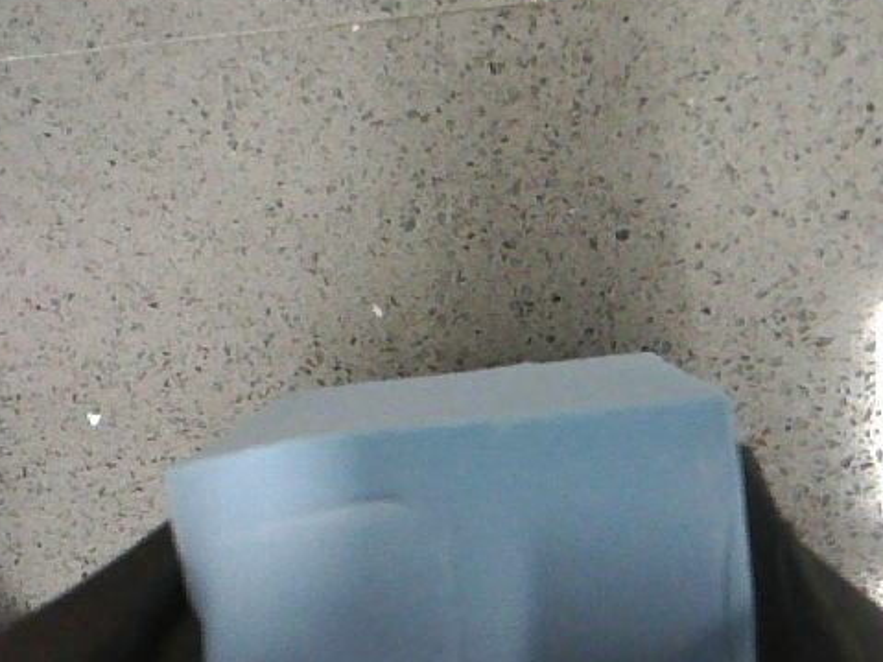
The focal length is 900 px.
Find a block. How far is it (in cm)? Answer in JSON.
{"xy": [470, 583], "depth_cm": 8.9}
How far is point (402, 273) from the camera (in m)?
0.242
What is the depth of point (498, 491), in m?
0.088
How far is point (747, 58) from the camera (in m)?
0.221
